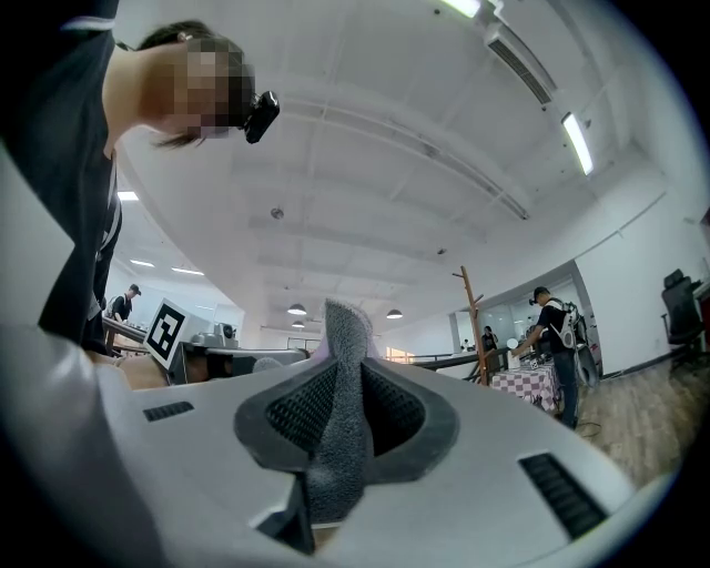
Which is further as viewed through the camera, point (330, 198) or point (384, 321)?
point (384, 321)

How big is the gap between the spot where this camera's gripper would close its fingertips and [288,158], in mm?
2956

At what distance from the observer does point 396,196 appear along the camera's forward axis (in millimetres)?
2859

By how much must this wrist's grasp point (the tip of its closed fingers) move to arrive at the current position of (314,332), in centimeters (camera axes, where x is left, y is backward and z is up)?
(167.8, -743.7, -249.2)

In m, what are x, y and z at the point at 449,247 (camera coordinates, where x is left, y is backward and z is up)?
(-2.664, -4.096, 0.803)

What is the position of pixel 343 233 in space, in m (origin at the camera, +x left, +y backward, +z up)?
(0.172, -3.906, 1.052)

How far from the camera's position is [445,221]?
3.238 m

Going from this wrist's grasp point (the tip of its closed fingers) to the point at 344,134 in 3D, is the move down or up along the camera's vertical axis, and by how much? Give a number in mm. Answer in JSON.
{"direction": "up", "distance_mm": 1998}

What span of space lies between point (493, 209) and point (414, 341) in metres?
5.033

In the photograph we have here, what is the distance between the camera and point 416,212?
123.91 inches

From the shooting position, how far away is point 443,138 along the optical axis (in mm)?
1620

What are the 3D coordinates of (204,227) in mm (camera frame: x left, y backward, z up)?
(2301, -2103, 787)

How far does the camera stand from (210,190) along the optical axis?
189.6cm

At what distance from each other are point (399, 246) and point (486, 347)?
379.6 centimetres

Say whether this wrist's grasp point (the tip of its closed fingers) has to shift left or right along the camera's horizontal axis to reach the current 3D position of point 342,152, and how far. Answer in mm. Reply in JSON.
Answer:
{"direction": "left", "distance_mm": 115}

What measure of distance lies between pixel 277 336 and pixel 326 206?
20.328ft

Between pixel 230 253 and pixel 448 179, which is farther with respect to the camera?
pixel 230 253

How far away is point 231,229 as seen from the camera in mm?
2895

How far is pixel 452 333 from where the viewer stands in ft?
14.422

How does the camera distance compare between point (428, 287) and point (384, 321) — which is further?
point (384, 321)

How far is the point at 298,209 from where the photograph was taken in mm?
3209

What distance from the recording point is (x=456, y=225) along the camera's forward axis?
332.7 centimetres

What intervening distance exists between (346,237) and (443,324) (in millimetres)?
3913

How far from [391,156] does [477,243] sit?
3170mm

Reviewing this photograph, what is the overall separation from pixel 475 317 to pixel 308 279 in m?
5.255

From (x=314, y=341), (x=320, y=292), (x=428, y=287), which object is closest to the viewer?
(x=428, y=287)

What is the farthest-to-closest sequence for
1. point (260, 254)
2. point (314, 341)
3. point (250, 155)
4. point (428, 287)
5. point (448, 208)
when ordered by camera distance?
point (314, 341)
point (428, 287)
point (260, 254)
point (448, 208)
point (250, 155)
